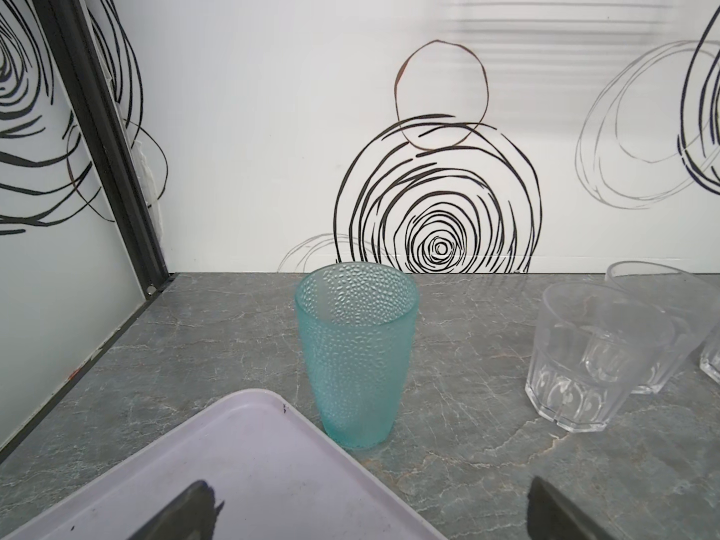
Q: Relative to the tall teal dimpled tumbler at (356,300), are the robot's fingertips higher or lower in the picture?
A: Lower.
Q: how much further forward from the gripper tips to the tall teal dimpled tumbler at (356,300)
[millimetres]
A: About 166 millimetres.
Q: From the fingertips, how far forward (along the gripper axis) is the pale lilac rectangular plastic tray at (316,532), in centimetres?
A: About 6.5 centimetres.
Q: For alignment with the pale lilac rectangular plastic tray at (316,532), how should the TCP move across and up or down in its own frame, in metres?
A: Left by 0.033 metres, down by 0.123 metres.
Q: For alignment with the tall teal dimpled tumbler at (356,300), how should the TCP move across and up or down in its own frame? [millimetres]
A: Left by 9 millimetres, down by 24 millimetres.
